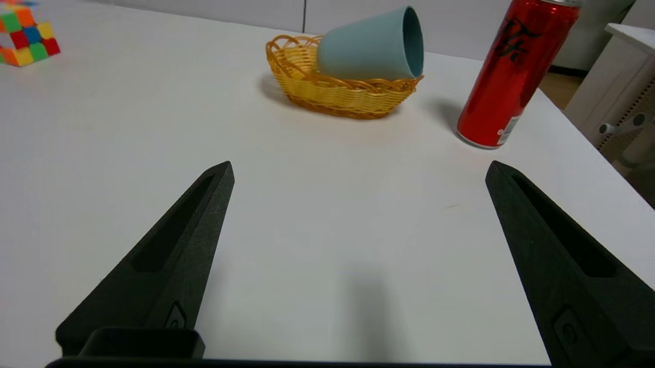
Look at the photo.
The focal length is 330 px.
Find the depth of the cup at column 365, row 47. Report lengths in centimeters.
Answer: 33.8 cm
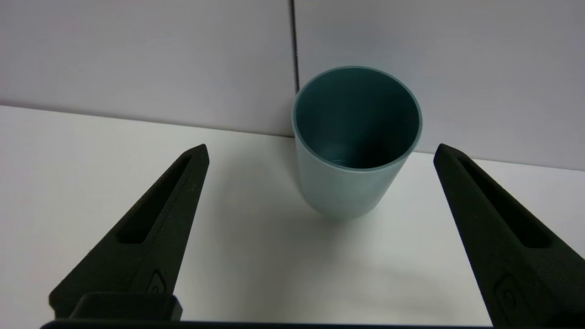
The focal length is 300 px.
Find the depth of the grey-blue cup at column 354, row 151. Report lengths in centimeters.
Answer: 25.9 cm
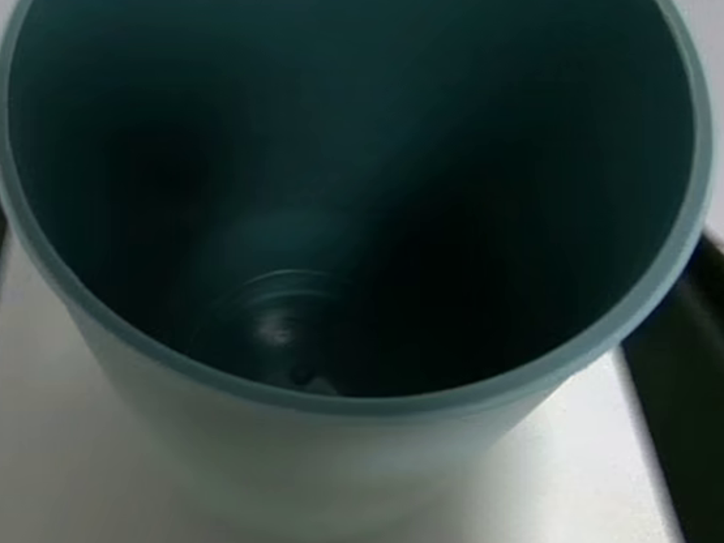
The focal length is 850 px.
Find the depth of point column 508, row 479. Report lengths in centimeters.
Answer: 18.2 cm
